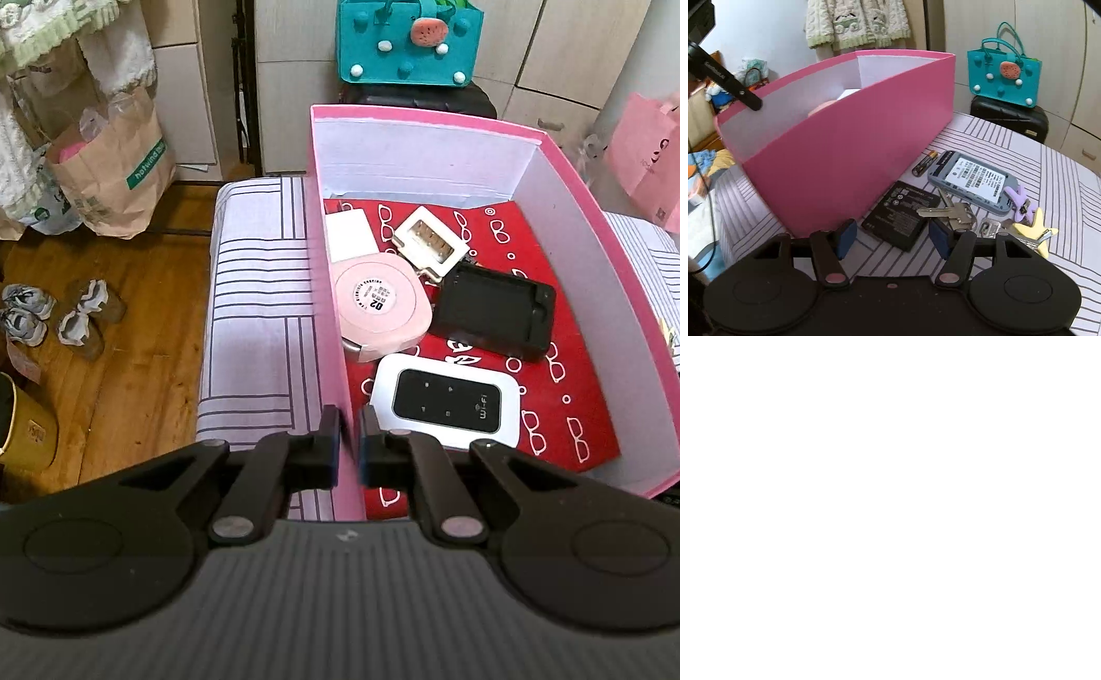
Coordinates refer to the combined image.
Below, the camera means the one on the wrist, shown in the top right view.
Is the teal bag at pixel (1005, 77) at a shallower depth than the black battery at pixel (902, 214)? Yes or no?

No

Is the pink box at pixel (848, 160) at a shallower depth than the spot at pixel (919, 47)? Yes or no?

Yes

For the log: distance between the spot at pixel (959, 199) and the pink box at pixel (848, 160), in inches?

4.6 in

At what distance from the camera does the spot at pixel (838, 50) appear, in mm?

801 mm

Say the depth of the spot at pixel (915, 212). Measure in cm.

17.4 cm

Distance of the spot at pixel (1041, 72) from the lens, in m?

0.563 m

